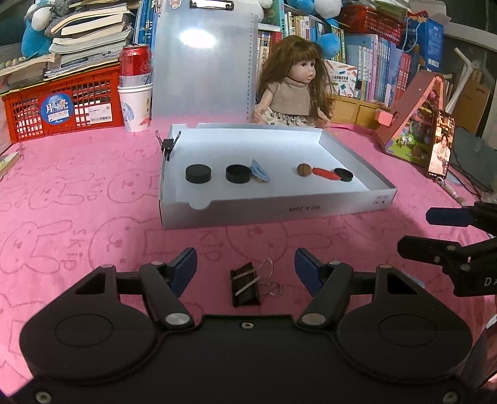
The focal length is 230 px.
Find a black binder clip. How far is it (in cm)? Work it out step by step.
Location: (245, 293)
Endpoints: (231, 285), (258, 283)
Apparent size = sqrt((258 - 231)^2 + (285 - 283)^2) = 27 px
Physical size ≈ 2.1 cm
Depth = focal length * physical size / apparent size = 230 * 2.1 / 27 = 17.9 cm
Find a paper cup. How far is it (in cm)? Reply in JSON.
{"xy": [135, 98], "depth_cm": 39.2}
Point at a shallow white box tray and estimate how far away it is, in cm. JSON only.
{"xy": [290, 197], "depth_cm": 23.0}
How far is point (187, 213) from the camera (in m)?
0.211
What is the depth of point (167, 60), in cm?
41.1
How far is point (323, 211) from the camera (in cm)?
25.6
